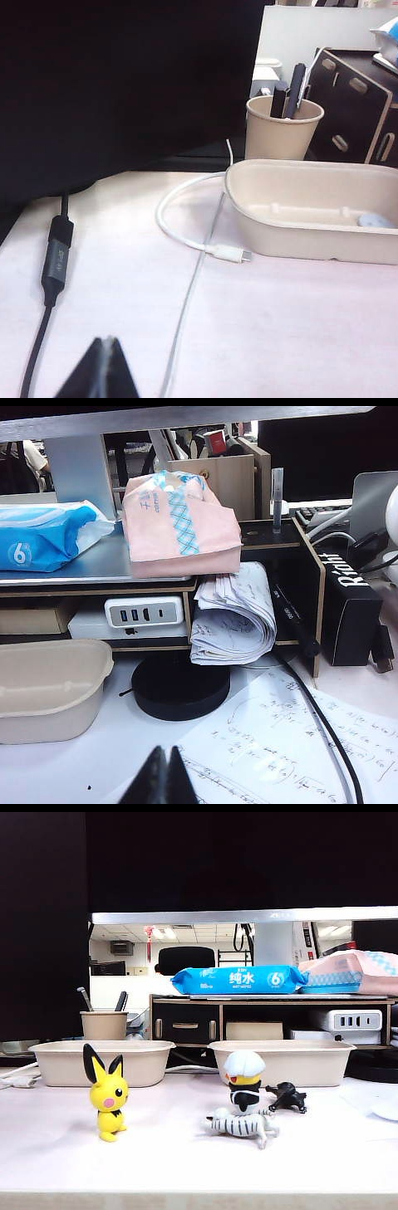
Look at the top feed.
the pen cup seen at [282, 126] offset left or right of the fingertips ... Right 0.141m.
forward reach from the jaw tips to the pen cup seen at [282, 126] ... 0.294m.
